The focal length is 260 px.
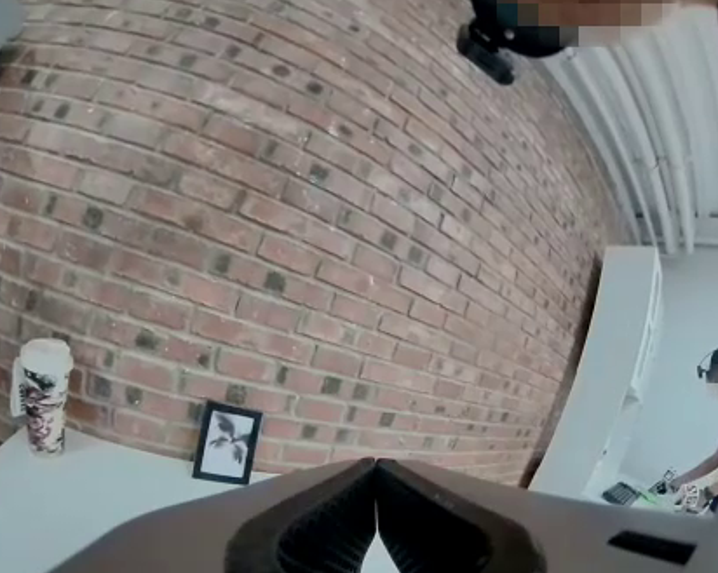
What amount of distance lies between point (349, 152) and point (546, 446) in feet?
5.030

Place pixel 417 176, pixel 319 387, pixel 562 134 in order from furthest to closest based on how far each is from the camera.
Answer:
pixel 562 134 → pixel 417 176 → pixel 319 387

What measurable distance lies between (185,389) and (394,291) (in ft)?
1.567

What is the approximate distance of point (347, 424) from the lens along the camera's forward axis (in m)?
0.555

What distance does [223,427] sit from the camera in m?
0.424

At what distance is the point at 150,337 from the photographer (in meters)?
0.397

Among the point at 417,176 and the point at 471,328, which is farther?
the point at 471,328

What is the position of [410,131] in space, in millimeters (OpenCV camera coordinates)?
(119, -380, 605)

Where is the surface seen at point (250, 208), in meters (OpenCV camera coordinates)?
(-0.198, -0.147, 0.469)

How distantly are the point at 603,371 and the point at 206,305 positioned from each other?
141.4 cm

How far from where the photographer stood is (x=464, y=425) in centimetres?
71.9

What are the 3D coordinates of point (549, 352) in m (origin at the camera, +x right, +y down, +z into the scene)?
(0.795, 0.251, 0.919)

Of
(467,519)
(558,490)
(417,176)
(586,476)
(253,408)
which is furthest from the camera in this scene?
(558,490)

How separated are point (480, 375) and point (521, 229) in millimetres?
502

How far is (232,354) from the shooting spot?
457 mm

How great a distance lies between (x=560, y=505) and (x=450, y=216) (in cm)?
68.2

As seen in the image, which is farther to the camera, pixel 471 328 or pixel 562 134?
pixel 562 134

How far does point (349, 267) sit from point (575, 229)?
1.092 metres

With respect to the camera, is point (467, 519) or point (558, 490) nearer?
point (467, 519)

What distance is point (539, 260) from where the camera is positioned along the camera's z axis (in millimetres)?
845

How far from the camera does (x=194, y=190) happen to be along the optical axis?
16.83 inches

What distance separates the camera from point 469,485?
7.1 centimetres

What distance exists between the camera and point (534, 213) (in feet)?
2.703
